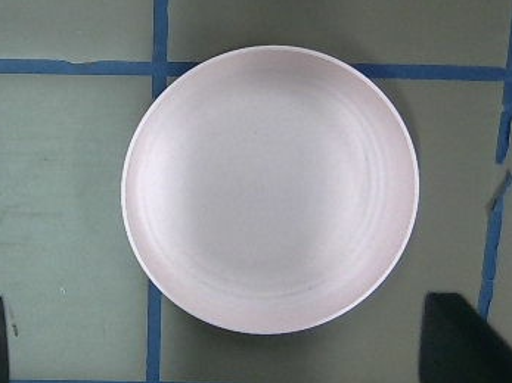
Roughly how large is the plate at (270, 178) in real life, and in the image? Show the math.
Real size: about 19.6 cm
Edge pixels: (165, 294), (373, 86)
Size in pixels = sqrt((373 - 165)^2 + (294 - 86)^2) = 294 px
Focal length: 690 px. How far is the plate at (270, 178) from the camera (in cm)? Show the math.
Depth = focal length * real size / size in pixels = 690 * 19.6 / 294 = 46.0 cm
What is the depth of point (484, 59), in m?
0.467
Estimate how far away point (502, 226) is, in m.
0.490
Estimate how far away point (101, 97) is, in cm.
47.4
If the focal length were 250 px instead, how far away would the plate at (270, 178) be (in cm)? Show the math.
Depth = focal length * real size / size in pixels = 250 * 19.6 / 294 = 16.7 cm
